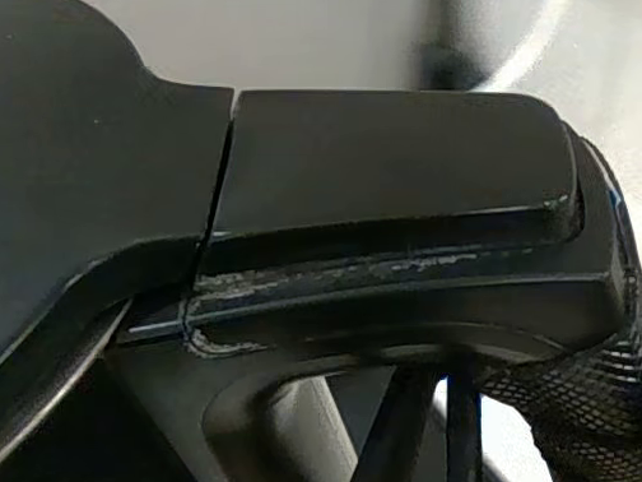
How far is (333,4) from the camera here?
554mm

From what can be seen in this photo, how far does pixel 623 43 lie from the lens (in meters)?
0.51

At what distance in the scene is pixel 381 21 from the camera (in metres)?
0.59

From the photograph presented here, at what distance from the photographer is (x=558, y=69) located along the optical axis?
564 mm

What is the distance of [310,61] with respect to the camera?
1.866 feet

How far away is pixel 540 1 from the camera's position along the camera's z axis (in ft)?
1.81

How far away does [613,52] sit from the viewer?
1.713 feet

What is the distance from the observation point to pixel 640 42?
0.50m
